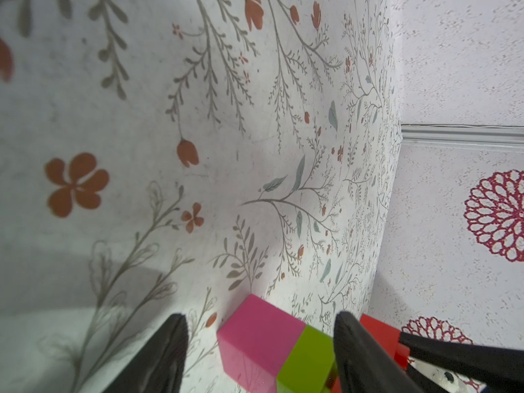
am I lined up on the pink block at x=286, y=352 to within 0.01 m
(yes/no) no
